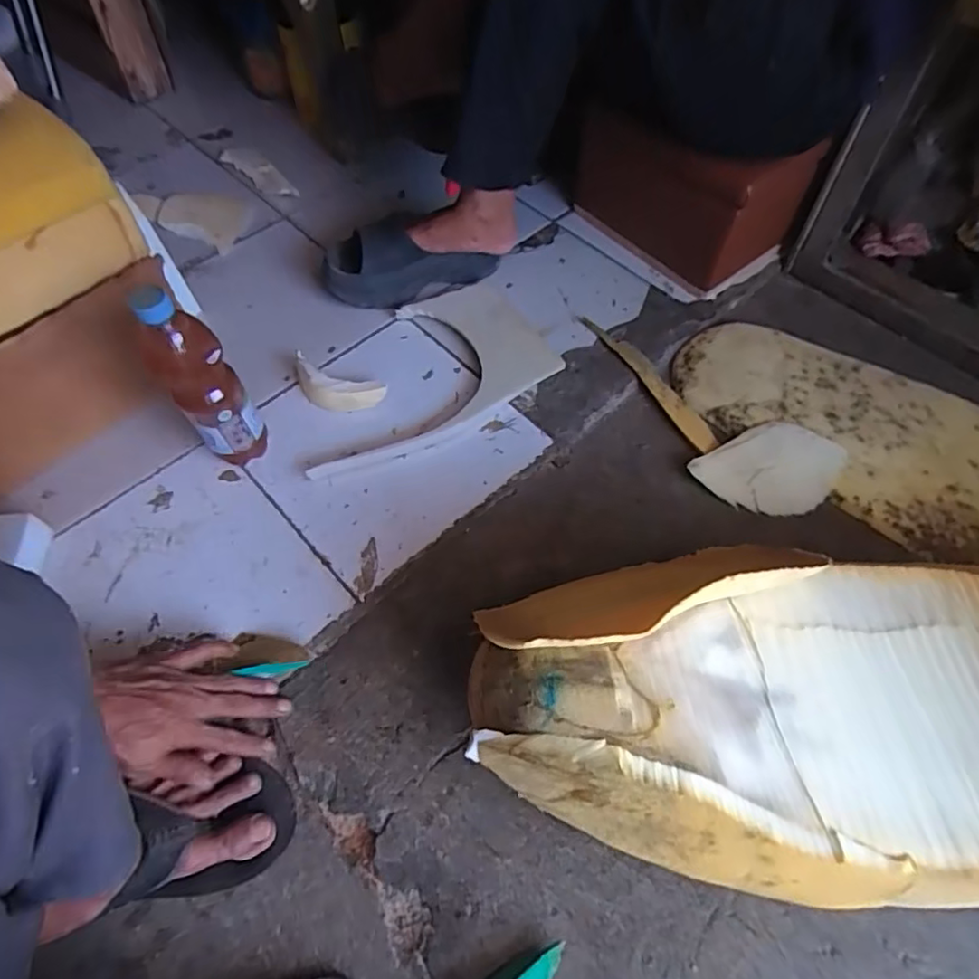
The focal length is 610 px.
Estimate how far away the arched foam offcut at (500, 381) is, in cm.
77.8
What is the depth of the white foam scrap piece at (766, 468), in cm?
71.9
